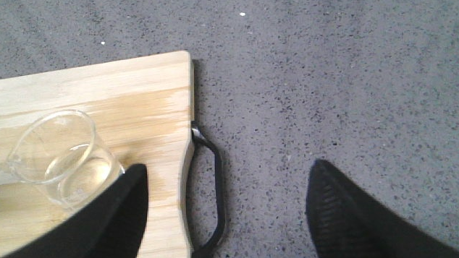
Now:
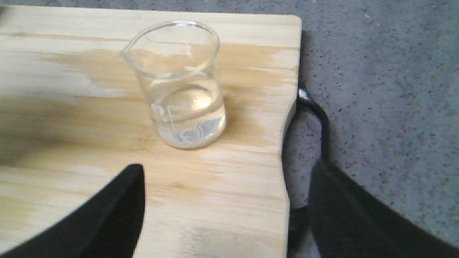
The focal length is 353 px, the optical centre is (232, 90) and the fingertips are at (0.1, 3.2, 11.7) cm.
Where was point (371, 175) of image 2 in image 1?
[259, 196]
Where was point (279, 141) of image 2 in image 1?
[178, 189]
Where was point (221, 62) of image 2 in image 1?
[119, 118]
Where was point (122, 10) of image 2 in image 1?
[18, 77]
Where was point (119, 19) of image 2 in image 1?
[15, 89]
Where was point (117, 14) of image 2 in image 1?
[13, 84]
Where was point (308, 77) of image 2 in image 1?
[204, 109]
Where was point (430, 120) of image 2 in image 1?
[304, 130]
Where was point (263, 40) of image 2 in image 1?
[156, 85]
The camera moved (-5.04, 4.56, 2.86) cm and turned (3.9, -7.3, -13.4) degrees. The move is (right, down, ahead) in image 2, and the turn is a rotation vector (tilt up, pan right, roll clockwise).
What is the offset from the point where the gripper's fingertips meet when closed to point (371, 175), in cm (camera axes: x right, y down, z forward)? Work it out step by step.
Match in image 1: (259, 196)
Lens distortion: small
With the camera's turn undone = (259, 196) rotated by (-3.9, 7.3, 13.4) degrees = (276, 233)
Disparity in x = 276 − 371 = -95 px
Pixels from centre = 276 − 232 = 44 px
Depth = (focal length × move right − pixels from centre × move ahead) / disparity = (353 × (-5.04) − 44 × 2.86) / (-95) = (-1779.12 − 125.84) / (-95) = -1904.96 / (-95) = 20.1 cm
Right of the camera = (x − centre x) × depth / focal length = (371 − 232) × 20.1 / 353 = 7.9 cm
Down from the camera = (y − centre y) × depth / focal length = (175 − 90) × 20.1 / 353 = 4.8 cm
From the fingertips = (right, down, depth) − fingertips = (7.9, 4.8, 20.1) − (0.1, 3.2, 11.7) = (7.8, 1.6, 8.4) cm
Between the fingers? no
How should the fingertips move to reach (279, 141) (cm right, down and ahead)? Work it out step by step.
Match in image 1: (178, 189)
Lens distortion: small
With the camera's turn undone = (178, 189) rotated by (-3.9, 7.3, 13.4) degrees = (198, 203)
Disparity in x = 198 − 279 = -81 px
Pixels from centre = 198 − 232 = -34 px
Depth = (focal length × move right − pixels from centre × move ahead) / disparity = (353 × (-5.04) − (-34) × 2.86) / (-81) = (-1779.12 − (-97.24)) / (-81) = -1681.88 / (-81) = 20.8 cm
Right of the camera = (x − centre x) × depth / focal length = (279 − 232) × 20.8 / 353 = 2.8 cm
Down from the camera = (y − centre y) × depth / focal length = (141 − 90) × 20.8 / 353 = 3.0 cm
From the fingertips = (right, down, depth) − fingertips = (2.8, 3.0, 20.8) − (0.1, 3.2, 11.7) = (2.7, -0.2, 9.1) cm
Between the fingers? no
